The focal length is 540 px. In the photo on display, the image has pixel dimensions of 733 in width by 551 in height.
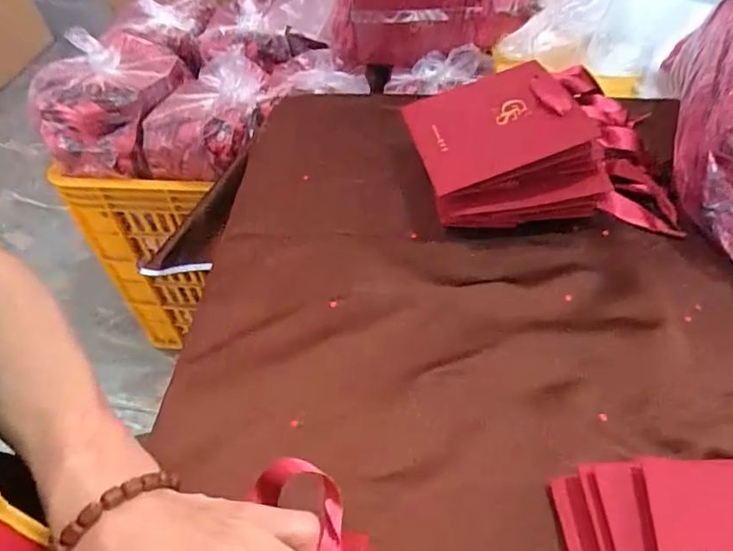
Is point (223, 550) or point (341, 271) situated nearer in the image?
point (223, 550)

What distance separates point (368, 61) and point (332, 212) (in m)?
0.355

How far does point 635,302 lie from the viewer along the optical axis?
0.423 m

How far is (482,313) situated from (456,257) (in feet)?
0.197

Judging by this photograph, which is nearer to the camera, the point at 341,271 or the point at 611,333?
the point at 611,333

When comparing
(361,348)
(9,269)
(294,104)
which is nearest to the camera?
(9,269)

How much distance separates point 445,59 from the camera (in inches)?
27.29

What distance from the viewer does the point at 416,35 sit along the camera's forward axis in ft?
2.339

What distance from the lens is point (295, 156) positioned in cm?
56.6

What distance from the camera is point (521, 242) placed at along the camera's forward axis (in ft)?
1.554

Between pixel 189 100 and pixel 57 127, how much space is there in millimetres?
170

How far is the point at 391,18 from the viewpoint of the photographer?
694 millimetres

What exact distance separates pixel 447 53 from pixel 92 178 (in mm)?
510

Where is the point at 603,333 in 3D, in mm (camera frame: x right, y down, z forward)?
(179, 44, 408)

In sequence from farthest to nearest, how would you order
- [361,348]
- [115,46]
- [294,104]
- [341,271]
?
[115,46] > [294,104] > [341,271] > [361,348]

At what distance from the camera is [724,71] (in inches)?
18.19

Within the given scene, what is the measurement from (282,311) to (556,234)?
24.7 cm

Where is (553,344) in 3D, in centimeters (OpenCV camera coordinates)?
(14.0, 5.2, 40.5)

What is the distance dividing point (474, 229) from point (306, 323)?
170 mm

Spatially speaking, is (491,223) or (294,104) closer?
(491,223)

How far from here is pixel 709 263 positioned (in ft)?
1.483

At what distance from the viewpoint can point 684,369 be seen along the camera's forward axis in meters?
0.385

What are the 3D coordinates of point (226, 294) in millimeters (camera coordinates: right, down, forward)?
(-115, 16, 451)
